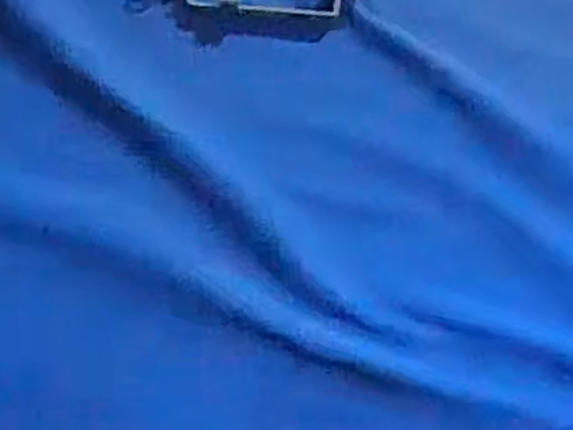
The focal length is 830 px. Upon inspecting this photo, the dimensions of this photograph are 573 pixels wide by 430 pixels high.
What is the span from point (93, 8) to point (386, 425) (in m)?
0.234

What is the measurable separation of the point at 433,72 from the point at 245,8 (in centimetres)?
9.4

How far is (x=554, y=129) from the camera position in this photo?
14.31 inches

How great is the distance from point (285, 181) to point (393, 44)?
8.9 centimetres

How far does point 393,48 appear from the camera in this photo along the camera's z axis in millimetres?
389

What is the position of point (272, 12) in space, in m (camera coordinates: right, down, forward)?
(-0.007, -0.096, 0.394)

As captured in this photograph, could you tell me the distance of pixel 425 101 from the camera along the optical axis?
0.376 meters

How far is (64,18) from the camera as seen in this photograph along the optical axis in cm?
39.1

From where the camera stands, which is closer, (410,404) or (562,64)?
(410,404)

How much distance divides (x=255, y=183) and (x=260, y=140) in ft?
0.071

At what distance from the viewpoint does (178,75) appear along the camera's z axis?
1.235 feet

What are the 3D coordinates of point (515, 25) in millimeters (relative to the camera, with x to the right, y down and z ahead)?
(109, -91, 394)

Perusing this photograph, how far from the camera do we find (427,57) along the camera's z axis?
0.386 metres

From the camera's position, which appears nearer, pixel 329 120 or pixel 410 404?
pixel 410 404

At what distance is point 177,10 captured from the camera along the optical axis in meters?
0.399

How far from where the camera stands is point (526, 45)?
0.388 meters

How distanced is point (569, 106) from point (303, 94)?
11.9cm

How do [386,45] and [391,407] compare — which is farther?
[386,45]

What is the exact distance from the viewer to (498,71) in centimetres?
38.2

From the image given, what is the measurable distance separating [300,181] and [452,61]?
0.311ft

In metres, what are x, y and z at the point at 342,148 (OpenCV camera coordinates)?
(0.025, -0.029, 0.367)
